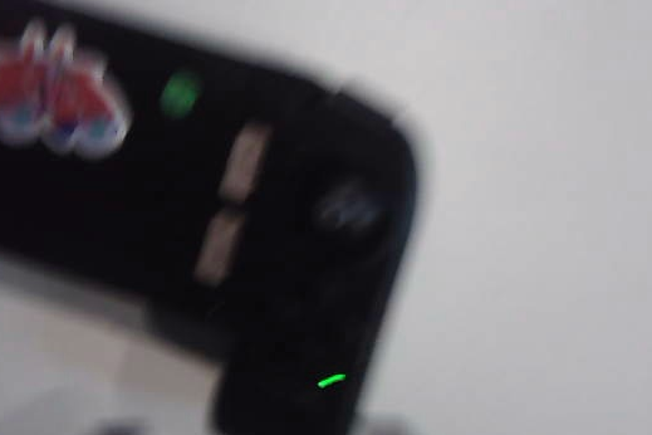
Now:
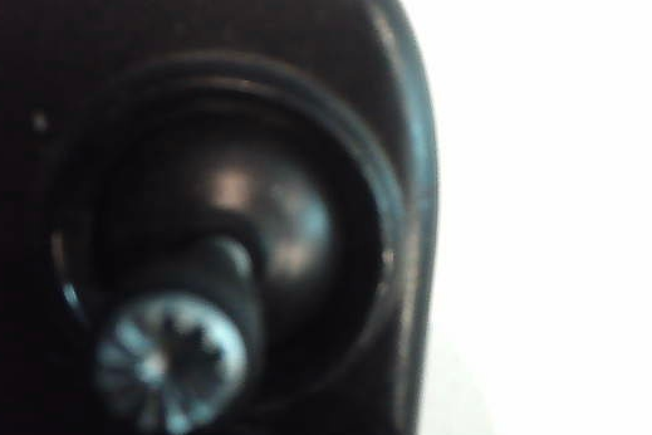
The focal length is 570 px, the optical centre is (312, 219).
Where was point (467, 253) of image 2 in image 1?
[490, 283]
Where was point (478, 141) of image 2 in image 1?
[504, 227]
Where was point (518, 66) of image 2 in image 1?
[529, 197]
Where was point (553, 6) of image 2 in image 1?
[548, 175]
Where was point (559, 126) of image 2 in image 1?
[544, 230]
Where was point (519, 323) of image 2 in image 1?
[510, 331]
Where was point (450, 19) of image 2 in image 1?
[501, 169]
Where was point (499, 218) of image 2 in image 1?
[508, 268]
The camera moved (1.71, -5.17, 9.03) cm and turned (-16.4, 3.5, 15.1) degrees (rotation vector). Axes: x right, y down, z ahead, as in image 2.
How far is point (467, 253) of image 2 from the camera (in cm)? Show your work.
In image 1: (490, 283)
Lens distortion: small
With the camera's turn undone = (490, 283) rotated by (16.4, -3.5, -15.1) degrees = (445, 76)
Parallax in y = 76 - 253 = -177 px
Pixels from centre = 76 - 219 = -143 px
Depth = (focal length * move down - pixels from centre * move ahead) / parallax = (570 * (-5.17) - (-143) * 9.03) / (-177) = (-2946.9 - (-1291.29)) / (-177) = -1655.61 / (-177) = 9.4 cm
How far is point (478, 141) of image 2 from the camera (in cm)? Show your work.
In image 1: (504, 227)
Lens distortion: small
With the camera's turn undone = (504, 227) rotated by (16.4, -3.5, -15.1) degrees = (448, 15)
Parallax in y = 15 - 141 = -126 px
Pixels from centre = 15 - 219 = -204 px
Depth = (focal length * move down - pixels from centre * move ahead) / parallax = (570 * (-5.17) - (-204) * 9.03) / (-126) = (-2946.9 - (-1842.12)) / (-126) = -1104.78 / (-126) = 8.8 cm
